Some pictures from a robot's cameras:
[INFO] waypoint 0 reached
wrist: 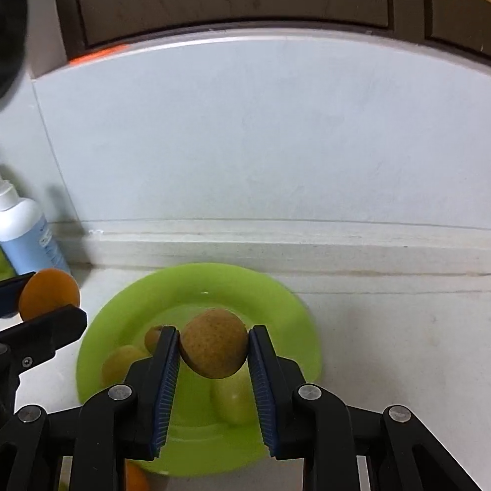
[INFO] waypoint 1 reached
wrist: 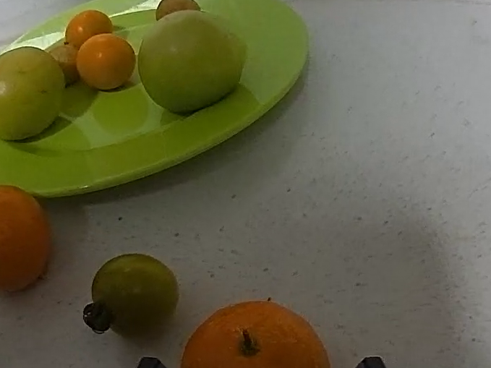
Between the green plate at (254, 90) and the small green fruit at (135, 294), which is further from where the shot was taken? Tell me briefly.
The green plate lies farther out.
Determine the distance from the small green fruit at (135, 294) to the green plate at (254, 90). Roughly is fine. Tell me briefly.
The distance is about 0.12 m.
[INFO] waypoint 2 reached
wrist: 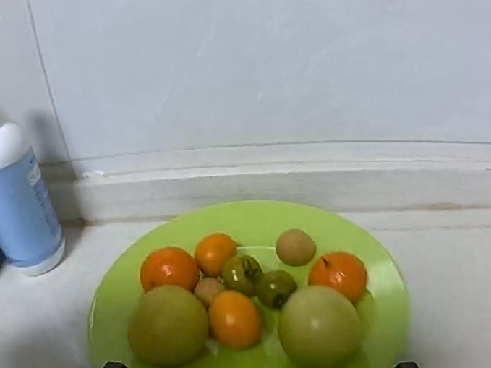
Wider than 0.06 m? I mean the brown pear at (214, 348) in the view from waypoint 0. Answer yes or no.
no
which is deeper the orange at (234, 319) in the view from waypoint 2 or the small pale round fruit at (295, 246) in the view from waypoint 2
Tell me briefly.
Farther: the small pale round fruit
